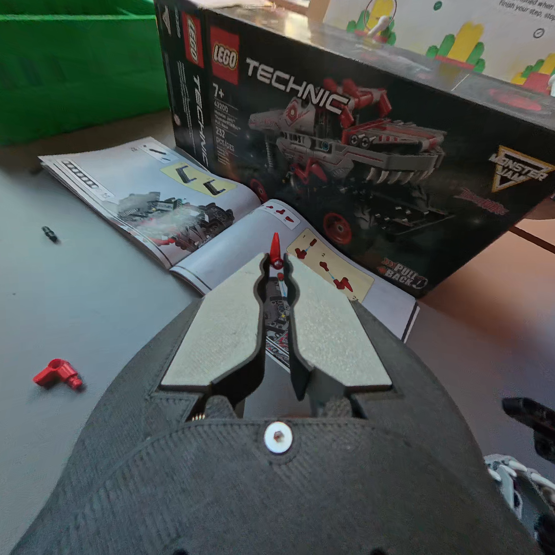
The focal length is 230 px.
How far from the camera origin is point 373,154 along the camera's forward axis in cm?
16.6

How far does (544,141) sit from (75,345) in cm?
29.5

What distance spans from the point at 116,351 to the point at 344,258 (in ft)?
0.675

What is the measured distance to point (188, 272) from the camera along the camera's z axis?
0.182 meters

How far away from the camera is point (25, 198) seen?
223mm

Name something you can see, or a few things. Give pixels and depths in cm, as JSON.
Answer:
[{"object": "box", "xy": [345, 126], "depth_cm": 16.6}, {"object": "booklet", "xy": [156, 192], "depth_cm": 24.5}]

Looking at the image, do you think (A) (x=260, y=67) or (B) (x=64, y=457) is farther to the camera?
(A) (x=260, y=67)

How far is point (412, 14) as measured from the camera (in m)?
0.222

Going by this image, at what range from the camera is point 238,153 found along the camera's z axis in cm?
24.1

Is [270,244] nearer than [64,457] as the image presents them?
No

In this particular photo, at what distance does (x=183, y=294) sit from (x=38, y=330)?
3.72 inches

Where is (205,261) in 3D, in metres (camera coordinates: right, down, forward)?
(-0.059, -0.013, 0.190)

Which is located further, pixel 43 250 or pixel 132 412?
pixel 43 250

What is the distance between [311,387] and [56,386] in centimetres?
16.4

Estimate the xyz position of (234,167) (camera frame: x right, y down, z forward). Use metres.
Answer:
(-0.048, -0.121, 0.257)

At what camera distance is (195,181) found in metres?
0.267

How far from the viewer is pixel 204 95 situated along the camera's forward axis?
0.224m

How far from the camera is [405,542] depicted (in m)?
0.037
